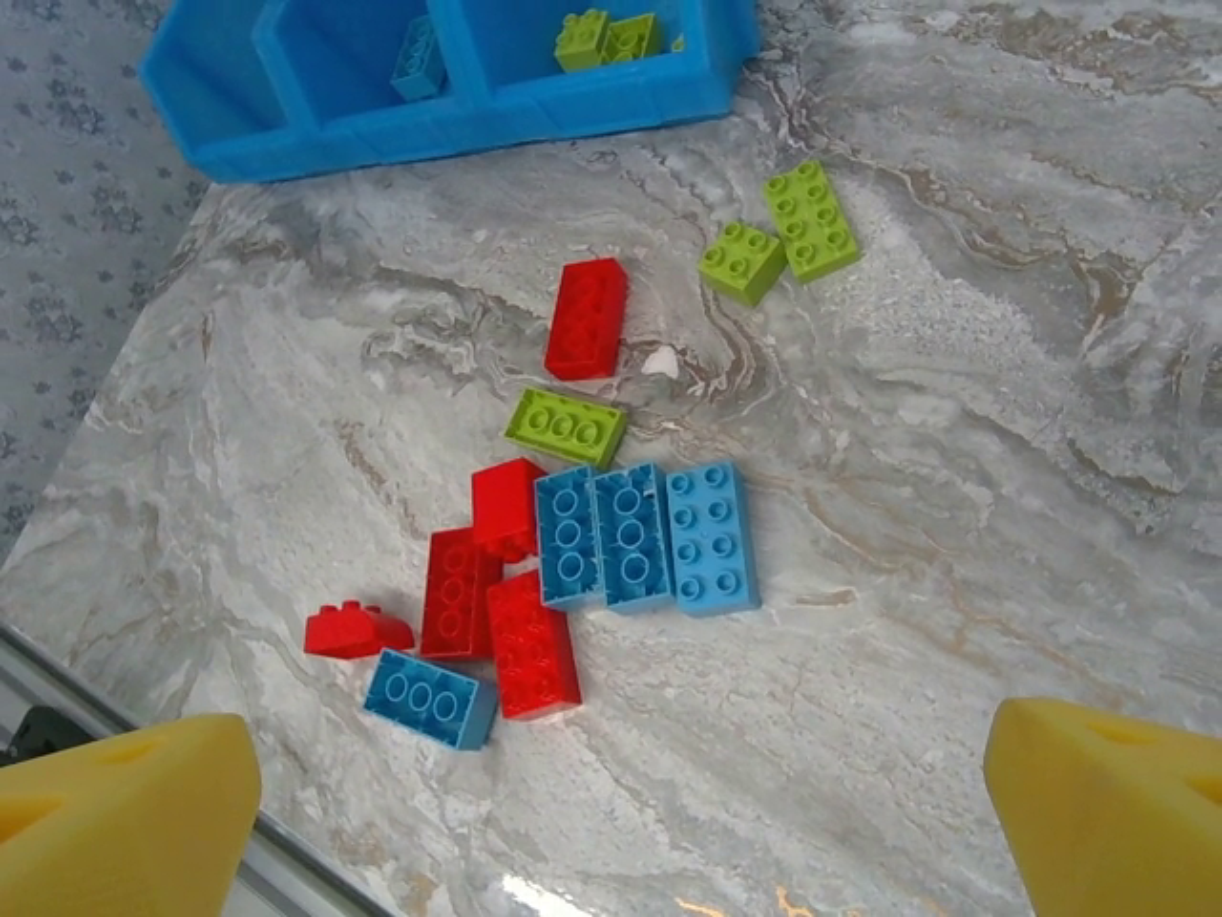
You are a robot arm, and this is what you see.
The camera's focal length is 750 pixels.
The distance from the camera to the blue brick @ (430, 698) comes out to 14 in.
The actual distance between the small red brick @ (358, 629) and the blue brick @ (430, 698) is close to 2 in.
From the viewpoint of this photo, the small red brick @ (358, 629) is 15 in away.
